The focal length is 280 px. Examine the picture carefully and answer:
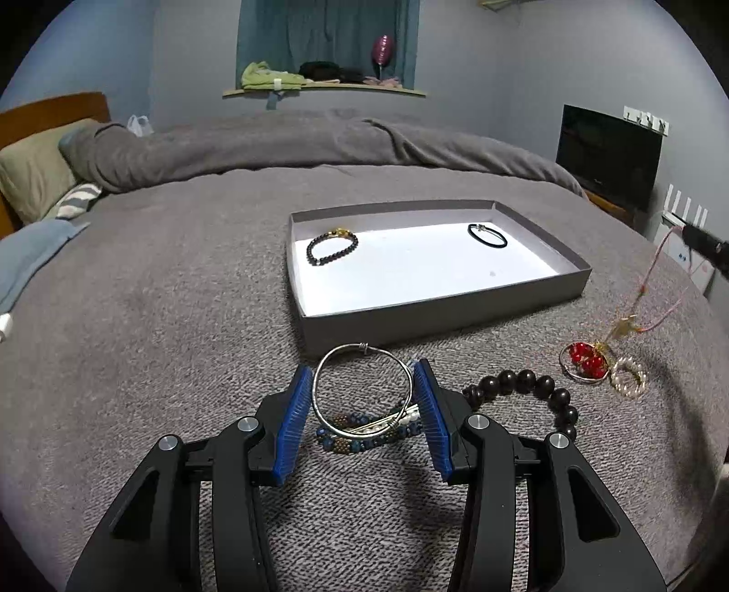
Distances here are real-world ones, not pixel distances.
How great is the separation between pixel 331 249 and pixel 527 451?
271 mm

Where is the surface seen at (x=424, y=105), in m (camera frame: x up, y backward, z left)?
(1.653, -1.920, -0.504)

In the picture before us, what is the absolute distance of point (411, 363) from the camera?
0.179 m

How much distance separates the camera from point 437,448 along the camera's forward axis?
0.073 m

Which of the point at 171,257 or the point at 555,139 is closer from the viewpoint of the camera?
the point at 171,257

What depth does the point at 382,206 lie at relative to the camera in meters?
0.329

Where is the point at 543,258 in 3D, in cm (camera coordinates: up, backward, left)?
(5.3, -29.7, -22.2)

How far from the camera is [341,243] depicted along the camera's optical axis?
1.032 feet

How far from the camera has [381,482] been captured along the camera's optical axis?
114mm

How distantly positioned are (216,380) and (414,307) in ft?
0.452

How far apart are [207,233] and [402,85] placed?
2.348 metres

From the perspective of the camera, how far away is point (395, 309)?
0.173 m

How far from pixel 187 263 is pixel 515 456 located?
33.2cm

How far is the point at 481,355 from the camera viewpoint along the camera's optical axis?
0.185 metres

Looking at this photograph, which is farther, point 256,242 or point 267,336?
point 256,242

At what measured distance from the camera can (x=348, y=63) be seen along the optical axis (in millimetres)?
1978

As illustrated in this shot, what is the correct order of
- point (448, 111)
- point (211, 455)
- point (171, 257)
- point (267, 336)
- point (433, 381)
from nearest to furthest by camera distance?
1. point (211, 455)
2. point (433, 381)
3. point (267, 336)
4. point (171, 257)
5. point (448, 111)

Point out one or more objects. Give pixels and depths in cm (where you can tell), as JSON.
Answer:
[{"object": "shallow grey box", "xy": [438, 314], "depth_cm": 18.6}, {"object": "large dark bead bracelet", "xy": [524, 401]}, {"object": "grey bedspread", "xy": [160, 283], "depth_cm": 24.1}, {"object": "thin black band", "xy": [488, 235]}, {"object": "pink cord bracelet", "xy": [649, 296]}, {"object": "silver bangle", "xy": [362, 392]}]
